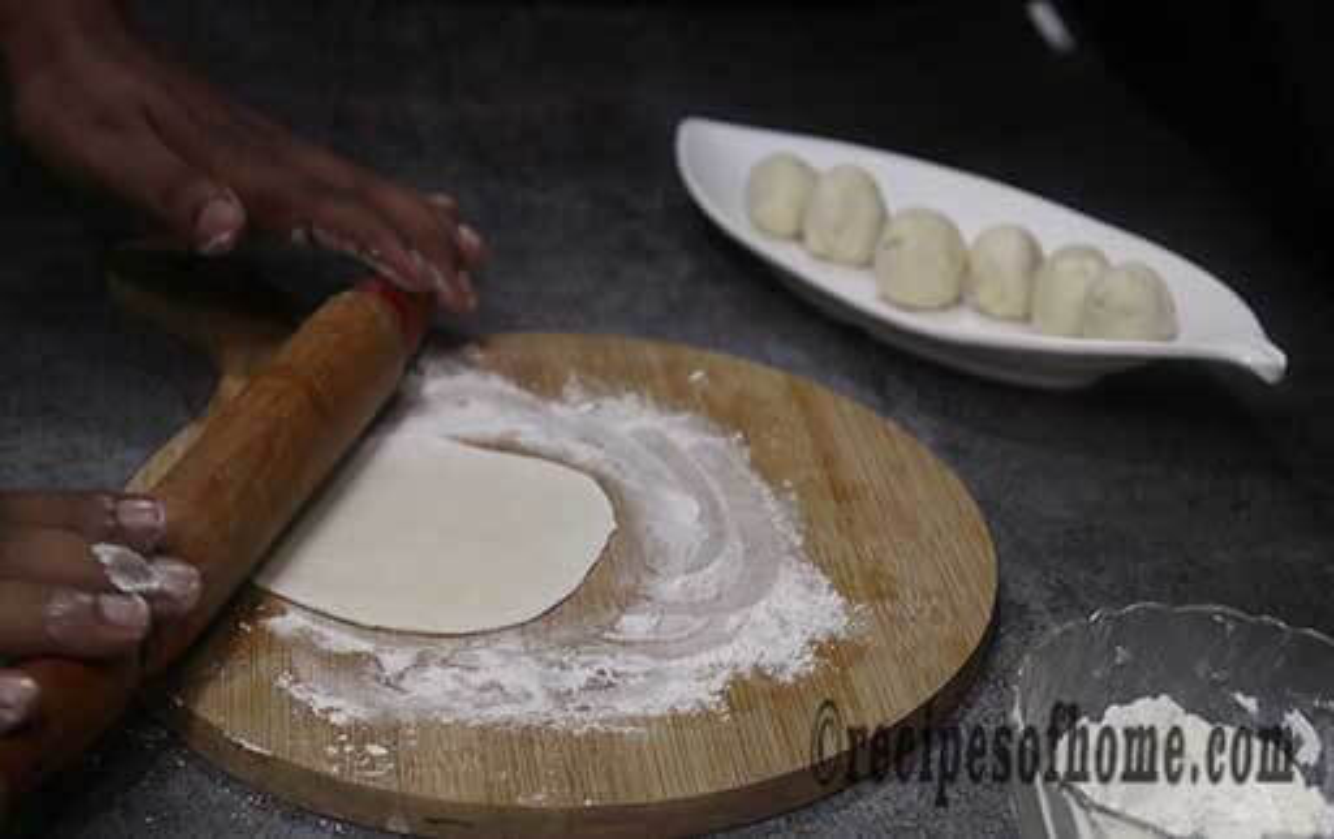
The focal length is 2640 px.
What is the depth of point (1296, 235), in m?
1.155
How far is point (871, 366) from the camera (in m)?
1.068
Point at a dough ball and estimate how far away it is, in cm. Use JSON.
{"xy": [921, 261], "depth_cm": 104.6}
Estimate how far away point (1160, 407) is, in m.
1.050
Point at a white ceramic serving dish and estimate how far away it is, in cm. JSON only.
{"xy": [975, 212], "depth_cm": 110.7}
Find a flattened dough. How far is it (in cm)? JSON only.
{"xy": [441, 538], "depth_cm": 91.6}
